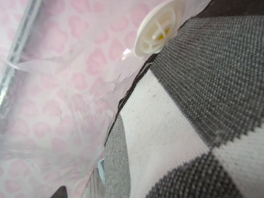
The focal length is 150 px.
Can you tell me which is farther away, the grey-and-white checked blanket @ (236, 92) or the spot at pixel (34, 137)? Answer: spot at pixel (34, 137)
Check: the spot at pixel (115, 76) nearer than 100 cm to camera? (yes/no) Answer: yes
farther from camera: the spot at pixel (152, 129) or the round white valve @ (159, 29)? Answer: spot at pixel (152, 129)
